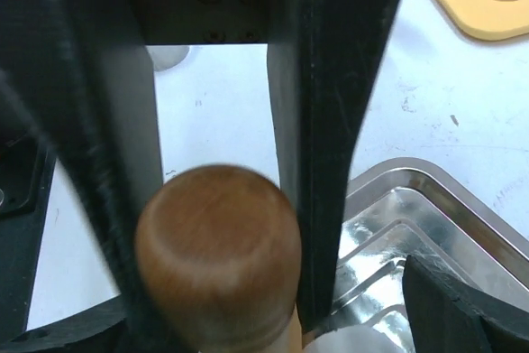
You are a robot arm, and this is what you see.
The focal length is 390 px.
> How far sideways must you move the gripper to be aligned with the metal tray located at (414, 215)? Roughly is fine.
For the metal tray located at (414, 215): 7 centimetres right.
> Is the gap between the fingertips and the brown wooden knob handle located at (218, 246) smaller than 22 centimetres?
yes
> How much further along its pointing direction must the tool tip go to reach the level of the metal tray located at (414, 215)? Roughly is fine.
The metal tray located at (414, 215): 10 centimetres.
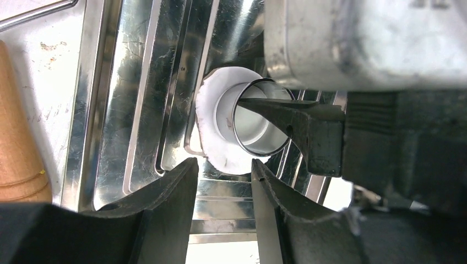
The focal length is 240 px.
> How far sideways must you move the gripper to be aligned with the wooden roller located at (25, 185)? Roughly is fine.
For the wooden roller located at (25, 185): 13 centimetres left.
